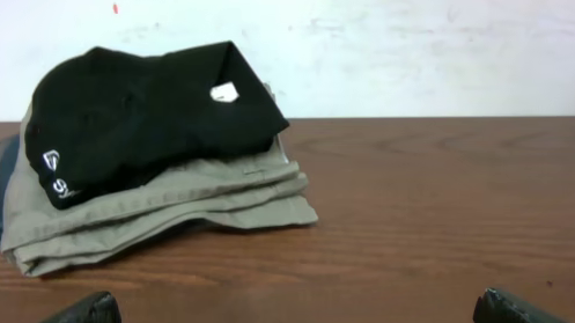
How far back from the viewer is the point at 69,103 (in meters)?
0.36

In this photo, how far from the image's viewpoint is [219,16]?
1.778 ft

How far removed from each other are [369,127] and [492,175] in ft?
0.63

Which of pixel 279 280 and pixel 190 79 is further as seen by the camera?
pixel 190 79

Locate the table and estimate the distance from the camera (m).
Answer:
[448, 222], 0.384 m

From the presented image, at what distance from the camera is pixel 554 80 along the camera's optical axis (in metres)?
0.60

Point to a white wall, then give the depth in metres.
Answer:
(448,37), 0.563 metres

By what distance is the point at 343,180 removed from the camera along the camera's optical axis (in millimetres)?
455

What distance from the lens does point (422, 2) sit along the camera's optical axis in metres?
0.54

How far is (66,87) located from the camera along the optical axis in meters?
0.37

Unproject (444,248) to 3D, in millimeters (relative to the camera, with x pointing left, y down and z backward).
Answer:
(-150, 83, -351)

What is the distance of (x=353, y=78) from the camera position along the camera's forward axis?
0.59 metres

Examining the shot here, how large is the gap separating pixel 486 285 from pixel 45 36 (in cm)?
63.4

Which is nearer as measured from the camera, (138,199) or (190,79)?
(138,199)

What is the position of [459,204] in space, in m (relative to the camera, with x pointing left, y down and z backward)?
(-0.194, 0.048, -0.413)

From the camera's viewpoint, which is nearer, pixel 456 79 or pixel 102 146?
pixel 102 146

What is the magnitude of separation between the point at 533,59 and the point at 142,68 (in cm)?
57.3

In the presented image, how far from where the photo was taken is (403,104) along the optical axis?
613 mm

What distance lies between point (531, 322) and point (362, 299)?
0.24m
